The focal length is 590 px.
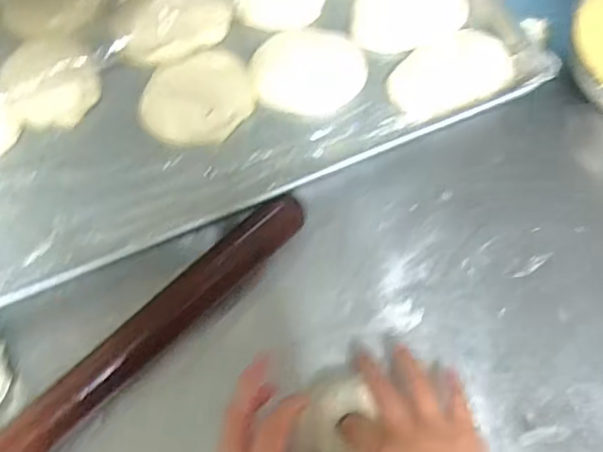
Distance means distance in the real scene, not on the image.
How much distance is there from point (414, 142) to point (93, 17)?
0.366m

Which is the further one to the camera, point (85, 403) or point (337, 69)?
point (337, 69)

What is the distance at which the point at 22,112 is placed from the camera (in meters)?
0.580

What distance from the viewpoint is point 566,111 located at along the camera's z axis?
23.28 inches

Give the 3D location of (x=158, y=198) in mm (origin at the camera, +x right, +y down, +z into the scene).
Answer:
(-131, -25, 540)

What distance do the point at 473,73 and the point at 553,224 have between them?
0.548ft

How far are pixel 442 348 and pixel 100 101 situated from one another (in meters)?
0.411

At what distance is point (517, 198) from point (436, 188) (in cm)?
7.9

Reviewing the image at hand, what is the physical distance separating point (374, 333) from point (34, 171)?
1.188 ft

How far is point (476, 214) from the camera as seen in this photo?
0.555 m

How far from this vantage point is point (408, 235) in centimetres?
54.8

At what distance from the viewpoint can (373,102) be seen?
59.1cm

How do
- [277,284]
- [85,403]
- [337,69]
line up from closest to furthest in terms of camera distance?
[85,403] → [277,284] → [337,69]

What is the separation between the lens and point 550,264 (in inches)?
21.46

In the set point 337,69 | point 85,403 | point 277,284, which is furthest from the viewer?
point 337,69

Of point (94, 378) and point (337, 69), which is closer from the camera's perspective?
point (94, 378)

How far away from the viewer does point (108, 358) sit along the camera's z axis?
48.5 centimetres

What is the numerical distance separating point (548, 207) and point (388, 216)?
0.155 m

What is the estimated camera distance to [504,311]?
0.526 m

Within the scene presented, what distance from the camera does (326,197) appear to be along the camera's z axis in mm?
545

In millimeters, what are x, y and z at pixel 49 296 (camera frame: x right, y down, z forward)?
(-226, 63, 526)

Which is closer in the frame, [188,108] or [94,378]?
[94,378]

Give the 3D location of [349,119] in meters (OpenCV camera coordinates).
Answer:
(0.047, -0.105, 0.582)
